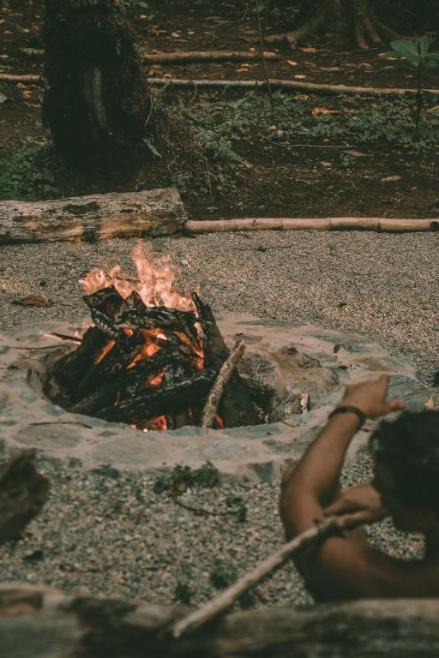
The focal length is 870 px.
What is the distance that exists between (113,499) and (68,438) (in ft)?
1.39

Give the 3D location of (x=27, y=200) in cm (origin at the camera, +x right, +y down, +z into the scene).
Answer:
(-167, -112, 749)

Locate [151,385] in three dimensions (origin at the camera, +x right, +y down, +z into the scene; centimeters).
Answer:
(-32, 27, 410)

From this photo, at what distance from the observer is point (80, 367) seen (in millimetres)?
4355

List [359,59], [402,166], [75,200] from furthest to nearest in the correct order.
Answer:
[359,59] → [402,166] → [75,200]

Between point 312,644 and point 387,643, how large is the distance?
0.13 metres

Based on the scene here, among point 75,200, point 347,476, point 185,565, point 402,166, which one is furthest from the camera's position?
point 402,166

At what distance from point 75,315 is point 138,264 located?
549 mm

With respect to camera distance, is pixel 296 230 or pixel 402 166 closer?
pixel 296 230

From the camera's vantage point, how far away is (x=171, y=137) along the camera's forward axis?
808cm

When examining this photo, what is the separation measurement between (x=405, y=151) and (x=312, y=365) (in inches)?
217

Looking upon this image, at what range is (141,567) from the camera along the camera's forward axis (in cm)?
294

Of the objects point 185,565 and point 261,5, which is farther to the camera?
point 261,5

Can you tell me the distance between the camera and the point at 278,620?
1.59 meters

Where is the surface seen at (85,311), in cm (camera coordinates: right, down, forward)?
(-83, -11, 537)

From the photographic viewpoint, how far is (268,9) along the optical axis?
14585 mm

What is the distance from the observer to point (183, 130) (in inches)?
323

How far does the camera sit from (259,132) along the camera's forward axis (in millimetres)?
9600

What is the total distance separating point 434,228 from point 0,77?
596 centimetres

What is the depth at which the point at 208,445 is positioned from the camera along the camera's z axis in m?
3.57

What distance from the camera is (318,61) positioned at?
12.5m

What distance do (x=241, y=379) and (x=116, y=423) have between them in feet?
2.50

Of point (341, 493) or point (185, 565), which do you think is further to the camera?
point (185, 565)
